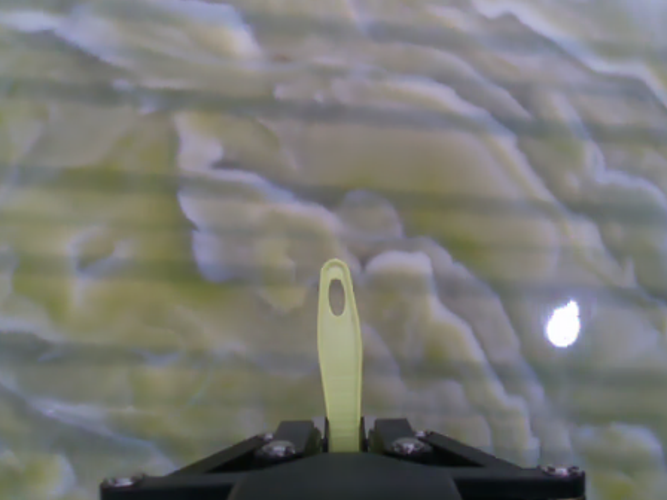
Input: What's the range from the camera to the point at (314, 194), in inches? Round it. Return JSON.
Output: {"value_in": 13}
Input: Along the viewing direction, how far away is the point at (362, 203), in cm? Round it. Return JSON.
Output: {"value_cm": 32}
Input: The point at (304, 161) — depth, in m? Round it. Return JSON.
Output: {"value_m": 0.32}
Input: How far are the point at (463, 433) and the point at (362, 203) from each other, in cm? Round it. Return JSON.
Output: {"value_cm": 12}
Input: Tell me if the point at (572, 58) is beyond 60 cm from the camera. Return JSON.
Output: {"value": false}
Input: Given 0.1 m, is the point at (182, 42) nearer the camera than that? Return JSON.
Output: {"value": false}
